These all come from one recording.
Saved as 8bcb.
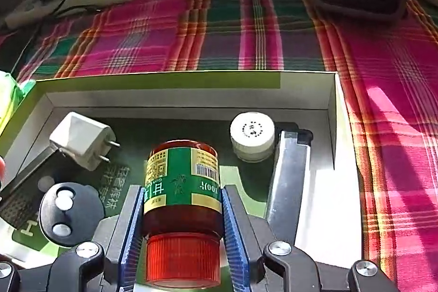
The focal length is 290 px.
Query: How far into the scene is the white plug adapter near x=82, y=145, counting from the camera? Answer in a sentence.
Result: The distance from the camera to the white plug adapter near x=82, y=145 is 19.3 centimeters.
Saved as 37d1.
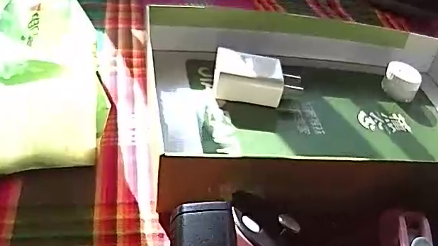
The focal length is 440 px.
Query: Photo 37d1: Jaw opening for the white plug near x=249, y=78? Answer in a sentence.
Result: To grasp the white plug near x=249, y=78, the gripper must open about 4.2 centimeters.
